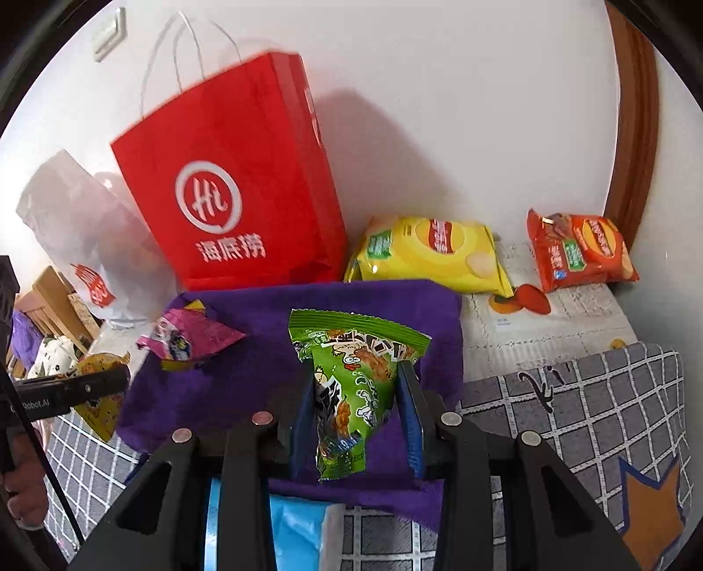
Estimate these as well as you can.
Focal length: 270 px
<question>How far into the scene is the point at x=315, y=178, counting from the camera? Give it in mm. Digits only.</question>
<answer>236</answer>
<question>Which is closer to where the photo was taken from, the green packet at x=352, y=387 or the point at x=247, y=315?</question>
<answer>green packet at x=352, y=387</answer>
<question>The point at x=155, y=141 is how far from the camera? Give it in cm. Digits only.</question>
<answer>18</answer>
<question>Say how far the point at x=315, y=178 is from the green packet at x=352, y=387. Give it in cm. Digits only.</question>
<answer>21</answer>
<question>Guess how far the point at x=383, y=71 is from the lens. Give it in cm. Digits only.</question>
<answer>23</answer>
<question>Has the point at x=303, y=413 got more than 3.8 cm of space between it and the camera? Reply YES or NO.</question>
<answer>YES</answer>
